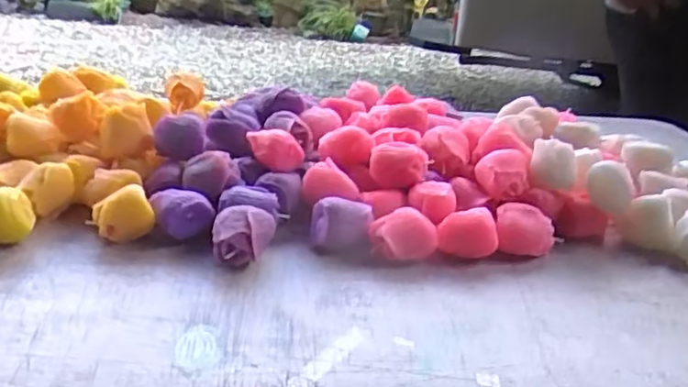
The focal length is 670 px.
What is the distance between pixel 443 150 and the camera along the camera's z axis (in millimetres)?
540

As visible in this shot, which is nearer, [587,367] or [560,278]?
[587,367]

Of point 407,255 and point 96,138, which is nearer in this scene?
point 407,255

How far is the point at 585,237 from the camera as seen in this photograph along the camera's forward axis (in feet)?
1.70

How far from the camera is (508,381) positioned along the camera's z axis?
353mm

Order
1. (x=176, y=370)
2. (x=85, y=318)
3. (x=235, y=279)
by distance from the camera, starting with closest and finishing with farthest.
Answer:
(x=176, y=370), (x=85, y=318), (x=235, y=279)

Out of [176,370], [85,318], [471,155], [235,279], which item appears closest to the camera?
[176,370]

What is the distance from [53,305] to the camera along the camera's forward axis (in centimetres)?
39.0

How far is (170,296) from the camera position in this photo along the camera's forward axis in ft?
1.34

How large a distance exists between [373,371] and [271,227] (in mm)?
136

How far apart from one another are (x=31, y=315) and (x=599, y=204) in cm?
41.1

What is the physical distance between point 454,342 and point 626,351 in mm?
99

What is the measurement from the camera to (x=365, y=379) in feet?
1.14

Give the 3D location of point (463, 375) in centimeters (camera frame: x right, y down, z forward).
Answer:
(6.4, 9.7, 35.6)

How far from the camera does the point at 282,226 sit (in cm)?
50.5

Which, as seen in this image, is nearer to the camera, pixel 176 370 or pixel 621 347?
pixel 176 370

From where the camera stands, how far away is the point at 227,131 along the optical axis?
55.2 centimetres

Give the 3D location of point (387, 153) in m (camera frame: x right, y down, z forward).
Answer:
(0.034, -0.031, 0.519)

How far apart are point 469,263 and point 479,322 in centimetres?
7.3

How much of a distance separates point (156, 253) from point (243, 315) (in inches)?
3.78

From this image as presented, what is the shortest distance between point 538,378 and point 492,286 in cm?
9.7

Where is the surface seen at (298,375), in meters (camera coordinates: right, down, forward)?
(-0.024, 0.095, 0.347)

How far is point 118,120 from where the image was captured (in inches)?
20.23
